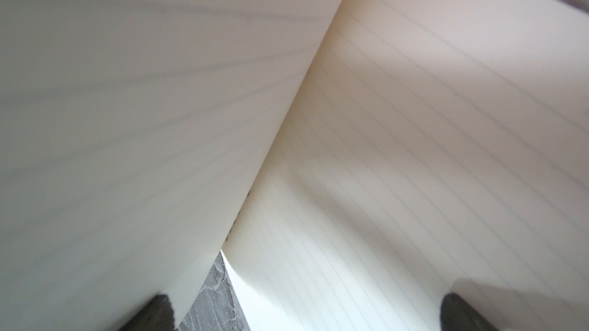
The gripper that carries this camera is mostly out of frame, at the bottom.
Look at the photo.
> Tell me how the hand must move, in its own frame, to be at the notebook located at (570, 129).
6.9 cm right, 5.8 cm up and 0.8 cm forward
